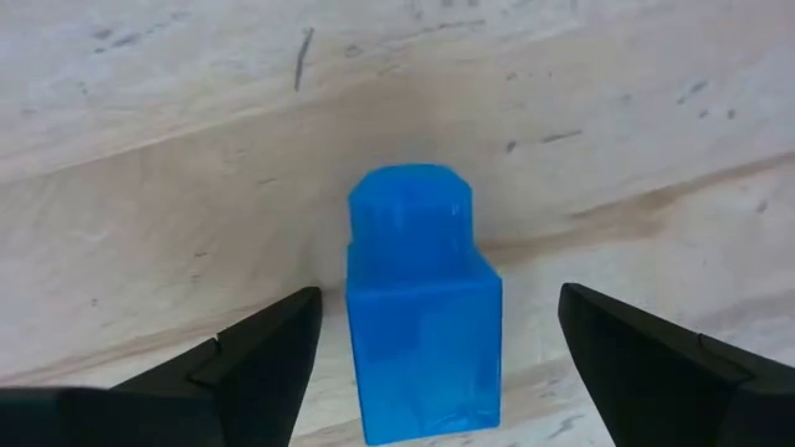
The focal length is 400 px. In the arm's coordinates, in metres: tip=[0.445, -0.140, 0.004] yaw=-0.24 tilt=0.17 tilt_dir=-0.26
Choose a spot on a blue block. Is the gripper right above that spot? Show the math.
Blue block: at (422, 311)
Going straight down, the gripper lands at: (438, 297)
Gap right in the picture: about -0.009 m
Gap up in the picture: about 0.011 m, ignoring height (the point only appears below the landing spot because of the viewpoint)
Picture right, in the arm's axes = (cos(yaw), sin(yaw)) = (cos(-0.24), sin(-0.24)) = (0.971, -0.238)
Picture up, in the arm's axes = (-sin(yaw), cos(yaw)) = (0.238, 0.971)
Move = gap right * picture right + gap up * picture up = -0.009 * (0.971, -0.238) + 0.011 * (0.238, 0.971) = (-0.006, 0.013) m
Goal = tip + move = (0.445, -0.140) + (-0.006, 0.013) = (0.439, -0.127) m
Length of the move = sqrt((-0.006)^2 + 0.013^2) = 0.014 m
Lined up (within 0.02 m)? 0.014 < 0.02, so yes
